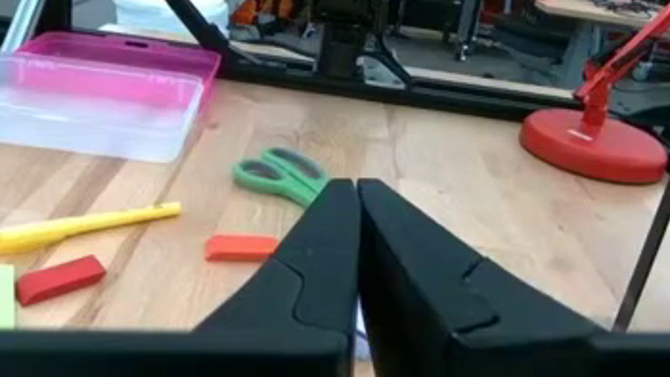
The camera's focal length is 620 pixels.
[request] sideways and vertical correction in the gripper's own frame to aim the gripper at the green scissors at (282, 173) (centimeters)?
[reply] The gripper should go 1.8 cm to the left and 18.4 cm down.
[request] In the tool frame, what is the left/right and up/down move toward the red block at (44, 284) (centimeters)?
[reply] The alignment correction needed for the red block at (44, 284) in the gripper's own frame is 15.1 cm to the left and 16.8 cm down.
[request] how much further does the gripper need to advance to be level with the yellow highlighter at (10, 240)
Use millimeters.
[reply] About 234 mm, forward only.
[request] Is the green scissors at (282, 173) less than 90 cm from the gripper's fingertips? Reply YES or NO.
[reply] YES.
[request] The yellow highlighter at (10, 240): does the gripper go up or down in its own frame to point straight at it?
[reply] It's down.
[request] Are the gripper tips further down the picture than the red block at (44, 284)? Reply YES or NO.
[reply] NO.
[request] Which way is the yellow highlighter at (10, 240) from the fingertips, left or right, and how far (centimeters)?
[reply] 18.6 cm to the left.
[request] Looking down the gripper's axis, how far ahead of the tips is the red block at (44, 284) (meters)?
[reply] Something like 0.197 m.
